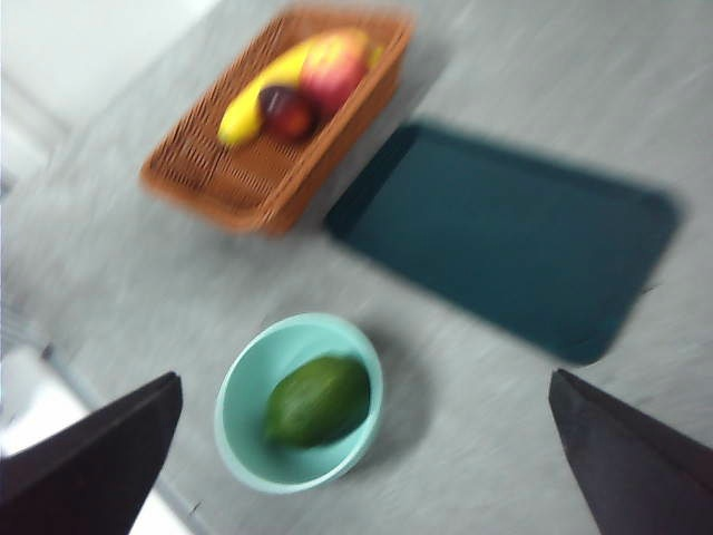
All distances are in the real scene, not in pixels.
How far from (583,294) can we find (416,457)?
6.74 inches

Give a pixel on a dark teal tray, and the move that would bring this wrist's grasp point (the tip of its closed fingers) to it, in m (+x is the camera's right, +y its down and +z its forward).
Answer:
(507, 236), offset (0.118, -0.054, 0.298)

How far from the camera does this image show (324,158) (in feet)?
1.621

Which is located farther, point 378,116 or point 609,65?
point 378,116

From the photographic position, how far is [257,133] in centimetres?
57.1

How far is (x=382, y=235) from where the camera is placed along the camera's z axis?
0.462 meters

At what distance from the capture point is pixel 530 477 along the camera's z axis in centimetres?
32.7

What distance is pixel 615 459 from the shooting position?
0.310 feet

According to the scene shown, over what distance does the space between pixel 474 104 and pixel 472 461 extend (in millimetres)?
350

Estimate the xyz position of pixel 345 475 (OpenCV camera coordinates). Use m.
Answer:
(-0.014, 0.152, 0.365)

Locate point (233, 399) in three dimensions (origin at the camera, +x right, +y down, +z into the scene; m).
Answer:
(-0.095, 0.096, 0.362)

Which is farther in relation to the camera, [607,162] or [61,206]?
[61,206]

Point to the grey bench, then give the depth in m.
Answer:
(134,256), 0.555 m

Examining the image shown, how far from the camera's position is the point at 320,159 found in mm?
487

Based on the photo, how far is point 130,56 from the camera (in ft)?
2.942

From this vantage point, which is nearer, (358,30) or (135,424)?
(135,424)

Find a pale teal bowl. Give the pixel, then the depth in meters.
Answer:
(250, 404), 0.374 meters

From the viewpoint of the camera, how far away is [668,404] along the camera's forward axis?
32.5 centimetres

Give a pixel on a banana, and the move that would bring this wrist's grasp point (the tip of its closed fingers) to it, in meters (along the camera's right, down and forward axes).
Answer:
(241, 118), offset (-0.137, -0.191, 0.427)

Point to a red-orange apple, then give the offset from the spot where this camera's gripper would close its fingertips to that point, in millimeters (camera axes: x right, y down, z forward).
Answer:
[333, 68], offset (-33, -227, 381)

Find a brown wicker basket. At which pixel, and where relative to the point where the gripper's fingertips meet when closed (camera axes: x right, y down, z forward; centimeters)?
(280, 119), offset (-8.9, -18.0, 39.5)

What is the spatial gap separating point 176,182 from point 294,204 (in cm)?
15.5

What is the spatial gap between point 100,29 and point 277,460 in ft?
2.691
